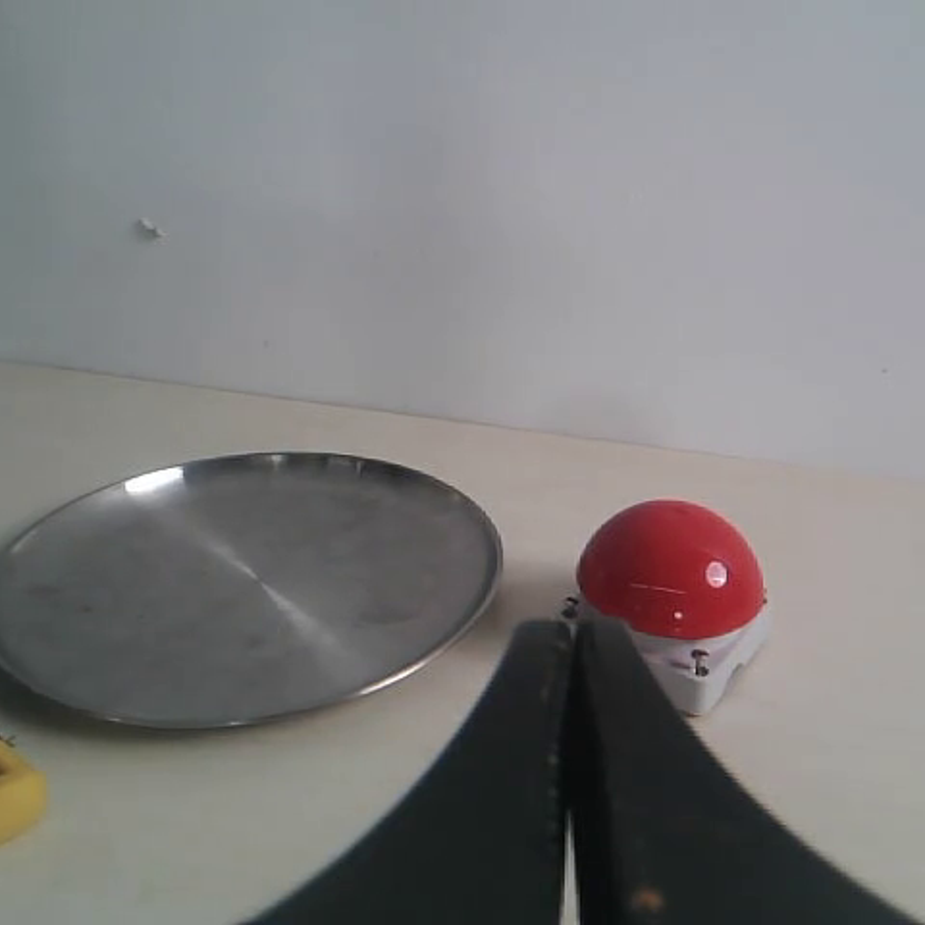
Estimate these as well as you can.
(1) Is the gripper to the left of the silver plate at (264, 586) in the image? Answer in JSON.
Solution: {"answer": false}
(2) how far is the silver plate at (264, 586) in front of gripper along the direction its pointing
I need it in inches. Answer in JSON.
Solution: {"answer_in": 13.5}
